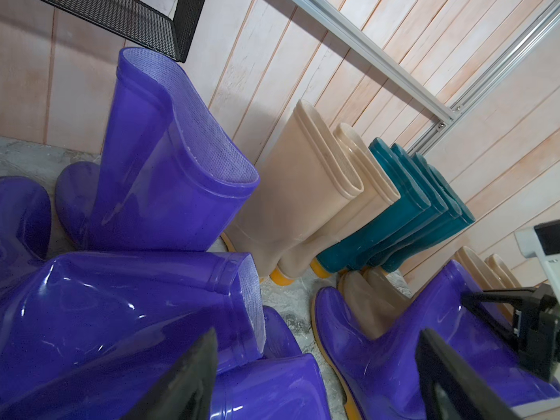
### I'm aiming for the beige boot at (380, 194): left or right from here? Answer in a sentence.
To reach the beige boot at (380, 194), the hand has to go right.

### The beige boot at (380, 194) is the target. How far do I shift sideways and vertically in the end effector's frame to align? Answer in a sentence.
The gripper should go 90 mm to the right and 87 mm down.

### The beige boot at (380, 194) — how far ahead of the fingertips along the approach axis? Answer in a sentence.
The remaining forward travel before the fingers are even with the beige boot at (380, 194) is 272 mm.

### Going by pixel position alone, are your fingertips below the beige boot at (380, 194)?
Yes.

